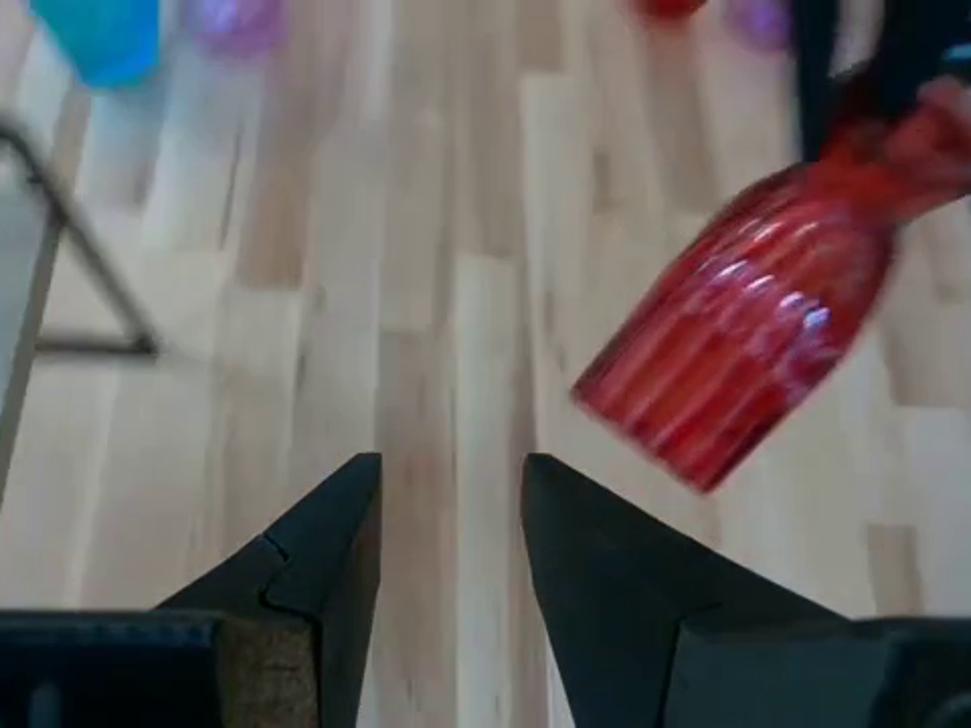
Prompt: Would the blue vase at [126, 41] take up less of the picture if it were relocated to the red vase at [733, 340]'s position?
Response: No.

Prompt: To push the blue vase at [126, 41] toward the red vase at [733, 340], which side of the blue vase at [126, 41] does my hand go on, left or right, from the camera's view?
Response: Left.

Prompt: Does the red vase at [733, 340] fail to be farther from the camera than the blue vase at [126, 41]?
Response: Yes.

Prompt: If this picture were rotated 180 degrees, would the blue vase at [126, 41] end up to the left or right of the red vase at [733, 340]?
Response: Right.

